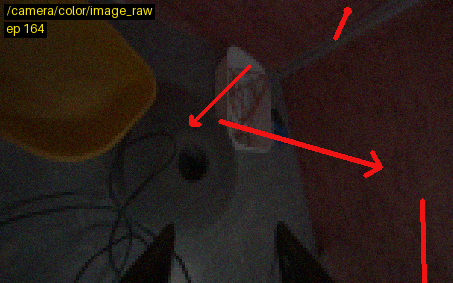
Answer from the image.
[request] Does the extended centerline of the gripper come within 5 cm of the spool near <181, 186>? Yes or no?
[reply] no
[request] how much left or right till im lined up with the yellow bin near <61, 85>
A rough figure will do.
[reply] 22 cm to the left
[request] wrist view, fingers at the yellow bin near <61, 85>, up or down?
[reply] up
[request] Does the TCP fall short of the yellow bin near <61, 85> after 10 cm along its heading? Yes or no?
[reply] yes
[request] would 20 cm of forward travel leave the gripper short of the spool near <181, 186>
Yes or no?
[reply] no
